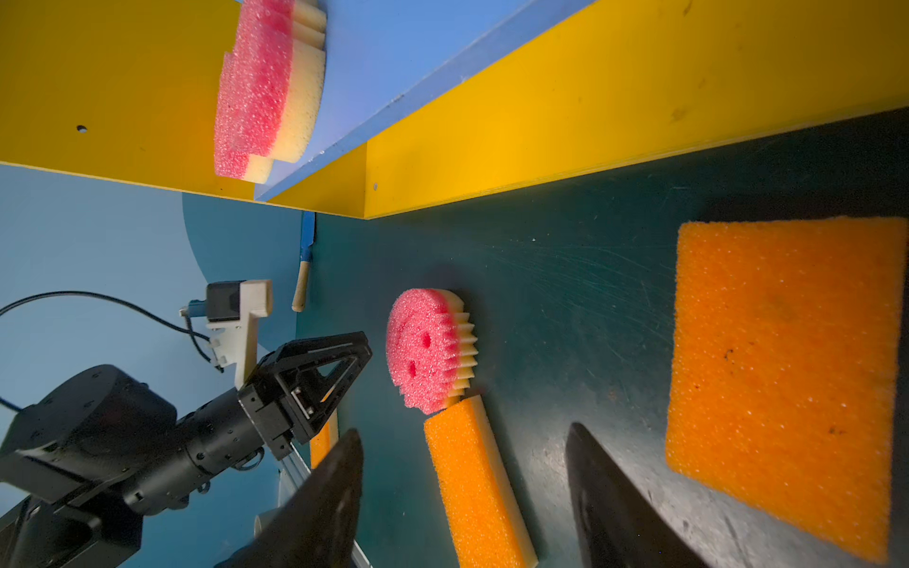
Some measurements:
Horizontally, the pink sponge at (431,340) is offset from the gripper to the left.
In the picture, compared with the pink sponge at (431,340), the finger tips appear lower.
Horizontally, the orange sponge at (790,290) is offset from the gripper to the right.
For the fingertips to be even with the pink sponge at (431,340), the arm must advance 0.163 meters.
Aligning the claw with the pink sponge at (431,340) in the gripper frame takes 0.021 meters to the left and 0.100 meters down.
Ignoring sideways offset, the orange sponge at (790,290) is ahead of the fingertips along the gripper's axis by 0.049 meters.
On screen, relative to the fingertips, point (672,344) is higher.
